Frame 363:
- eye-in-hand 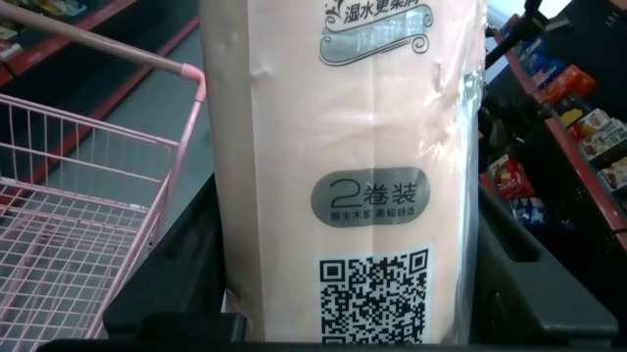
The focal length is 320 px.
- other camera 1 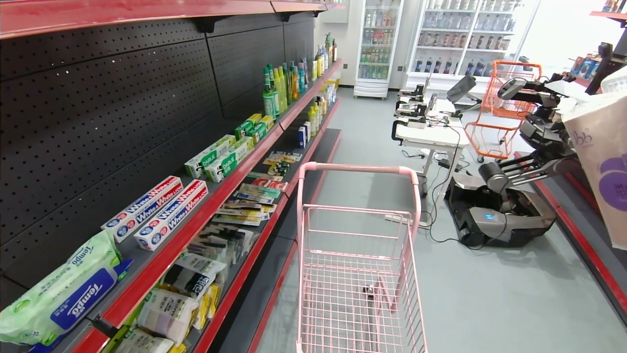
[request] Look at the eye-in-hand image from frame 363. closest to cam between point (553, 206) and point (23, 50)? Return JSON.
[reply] {"answer": "point (23, 50)"}
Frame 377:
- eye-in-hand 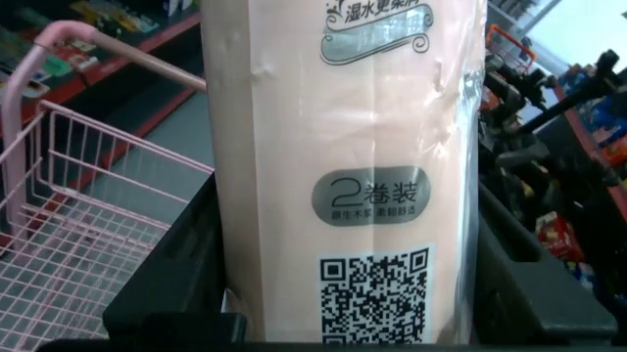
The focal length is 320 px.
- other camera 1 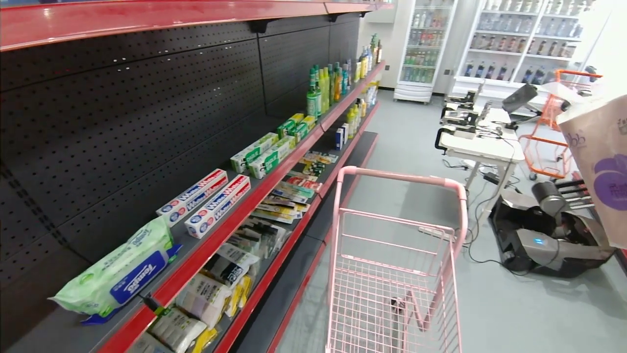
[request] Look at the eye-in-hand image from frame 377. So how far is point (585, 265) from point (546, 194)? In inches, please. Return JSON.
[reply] {"answer_in": 17.2}
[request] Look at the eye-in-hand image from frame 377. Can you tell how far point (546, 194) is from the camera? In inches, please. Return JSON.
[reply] {"answer_in": 36.9}
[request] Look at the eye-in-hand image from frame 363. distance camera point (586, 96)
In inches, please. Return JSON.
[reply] {"answer_in": 46.1}
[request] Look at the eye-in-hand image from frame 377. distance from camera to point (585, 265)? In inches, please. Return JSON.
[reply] {"answer_in": 44.6}
